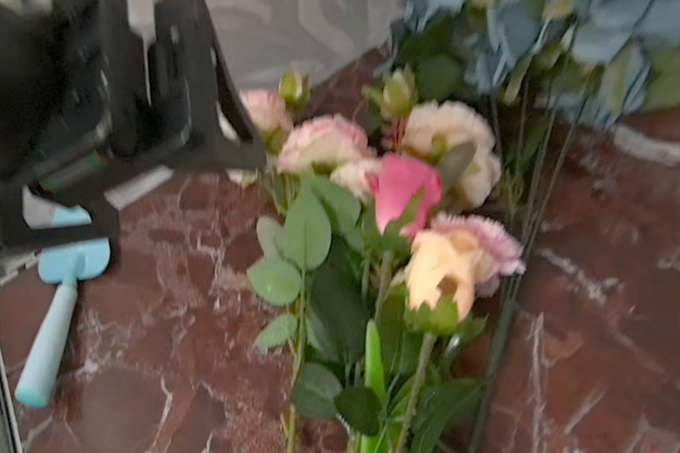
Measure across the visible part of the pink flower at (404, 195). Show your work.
Actual size ~ 4.1 cm
Opposite edges: (374, 186), (435, 205)
Size in the image = sqrt((435 - 374)**2 + (205 - 186)**2) = 64 px
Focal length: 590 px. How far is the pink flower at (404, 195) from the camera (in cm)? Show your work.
Depth = focal length * actual size / size in the image = 590 * 4.1 / 64 = 37.8 cm
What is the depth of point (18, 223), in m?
0.269
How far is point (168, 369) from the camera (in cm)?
46.3
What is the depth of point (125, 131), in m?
0.196
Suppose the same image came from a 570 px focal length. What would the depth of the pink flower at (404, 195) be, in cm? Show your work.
Depth = focal length * actual size / size in the image = 570 * 4.1 / 64 = 36.5 cm
